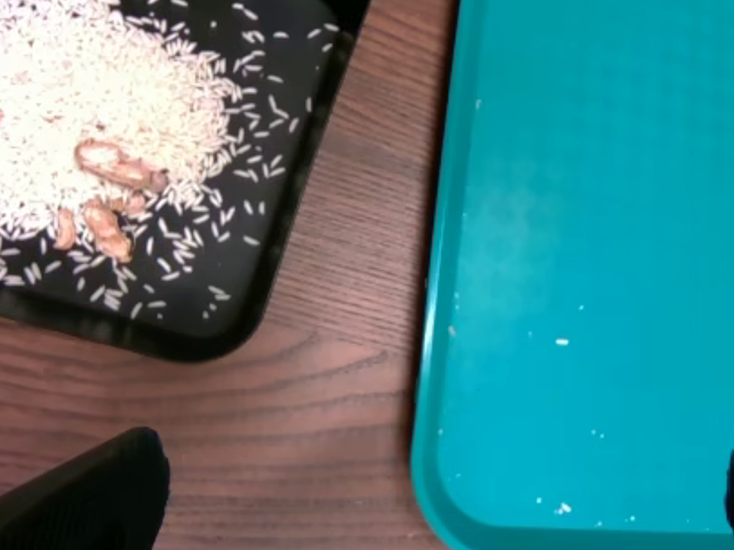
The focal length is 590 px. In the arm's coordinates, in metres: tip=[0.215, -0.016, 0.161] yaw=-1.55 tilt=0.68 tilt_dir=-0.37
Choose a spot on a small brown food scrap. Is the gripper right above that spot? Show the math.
Small brown food scrap: at (100, 158)
Going straight down, the gripper lands at: (332, 388)
Gap right in the picture ≈ -0.097 m
Gap up in the picture ≈ 0.091 m
Picture right, in the arm's axes = (cos(yaw), sin(yaw)) = (cos(-1.55), sin(-1.55)) = (0.021, -1.000)
Picture up, in the arm's axes = (-sin(yaw), cos(yaw)) = (1.000, 0.021)
Move = gap right × picture right + gap up × picture up = -0.097 × (0.021, -1.000) + 0.091 × (1.000, 0.021) = (0.089, 0.099) m
Target = tip + move = (0.215, -0.016) + (0.089, 0.099) = (0.304, 0.083) m
Distance to move = √(0.089² + 0.099²) = 0.133 m
Lined up (within 0.02 m)? 0.133 ≥ 0.02, so no
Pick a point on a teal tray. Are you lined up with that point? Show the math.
Teal tray: at (678, 293)
Going straight down, the gripper lands at: (332, 388)
Gap right in the picture ≈ 0.180 m
Gap up in the picture ≈ 0.048 m
Picture right, in the arm's axes = (cos(yaw), sin(yaw)) = (cos(-1.55), sin(-1.55)) = (0.021, -1.000)
Picture up, in the arm's axes = (-sin(yaw), cos(yaw)) = (1.000, 0.021)
Move = gap right × picture right + gap up × picture up = 0.180 × (0.021, -1.000) + 0.048 × (1.000, 0.021) = (0.052, -0.179) m
Target = tip + move = (0.215, -0.016) + (0.052, -0.179) = (0.267, -0.195) m
Distance to move = √(0.052² + (-0.179)²) = 0.186 m
Lined up (within 0.02 m)? 0.186 ≥ 0.02, so no
